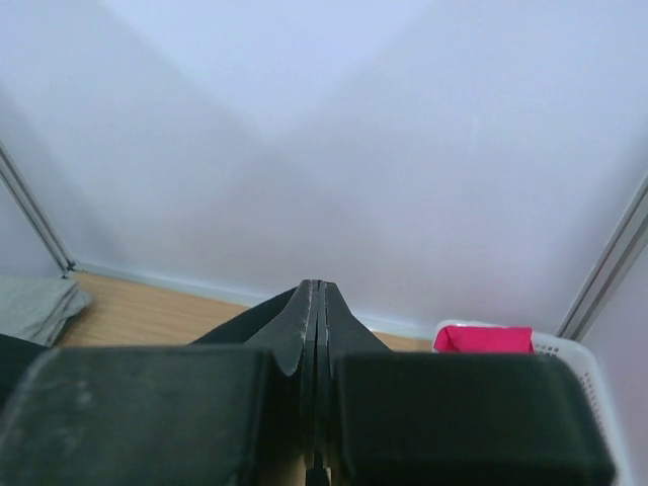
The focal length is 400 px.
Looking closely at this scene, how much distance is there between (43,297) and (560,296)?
1.013 metres

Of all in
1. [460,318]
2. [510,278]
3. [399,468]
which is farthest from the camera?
[460,318]

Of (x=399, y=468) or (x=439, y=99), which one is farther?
(x=439, y=99)

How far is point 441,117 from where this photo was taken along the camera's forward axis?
0.558 metres

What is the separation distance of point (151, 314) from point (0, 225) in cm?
39.5

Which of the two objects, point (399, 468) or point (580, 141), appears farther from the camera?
point (580, 141)

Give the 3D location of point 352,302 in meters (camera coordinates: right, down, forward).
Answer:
(0.059, 0.129, 0.858)

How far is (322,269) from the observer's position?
821mm

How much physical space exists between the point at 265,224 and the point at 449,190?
13.86 inches

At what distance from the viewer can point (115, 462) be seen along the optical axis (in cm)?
2.9

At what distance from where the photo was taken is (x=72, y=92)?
0.705 m

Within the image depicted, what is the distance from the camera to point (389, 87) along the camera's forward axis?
1.808 ft

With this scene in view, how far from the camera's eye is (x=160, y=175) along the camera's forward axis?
776mm

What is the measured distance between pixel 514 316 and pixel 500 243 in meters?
0.184

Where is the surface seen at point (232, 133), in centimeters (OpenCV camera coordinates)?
(-15.8, -18.5, 66.9)

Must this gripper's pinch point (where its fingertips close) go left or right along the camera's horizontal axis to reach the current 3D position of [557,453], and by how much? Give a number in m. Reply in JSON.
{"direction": "right", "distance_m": 0.020}

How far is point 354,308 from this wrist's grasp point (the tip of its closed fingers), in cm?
73.3

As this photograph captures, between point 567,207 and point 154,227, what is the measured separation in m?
0.800

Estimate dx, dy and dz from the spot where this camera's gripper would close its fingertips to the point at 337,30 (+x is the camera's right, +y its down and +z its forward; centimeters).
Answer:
(1.9, -29.9, 37.3)

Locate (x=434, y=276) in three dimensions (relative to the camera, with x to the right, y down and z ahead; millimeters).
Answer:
(207, 65, 750)

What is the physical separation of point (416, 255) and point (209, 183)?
41.3 centimetres

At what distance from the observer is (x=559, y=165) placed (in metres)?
0.555

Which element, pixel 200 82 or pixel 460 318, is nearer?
pixel 200 82

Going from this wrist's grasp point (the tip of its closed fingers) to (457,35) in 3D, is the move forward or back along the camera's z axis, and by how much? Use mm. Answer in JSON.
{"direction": "forward", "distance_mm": 339}

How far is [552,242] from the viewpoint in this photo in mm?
637

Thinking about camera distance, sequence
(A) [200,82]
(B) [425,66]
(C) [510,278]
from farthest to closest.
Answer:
(C) [510,278], (A) [200,82], (B) [425,66]

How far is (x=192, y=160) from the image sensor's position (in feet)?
2.393
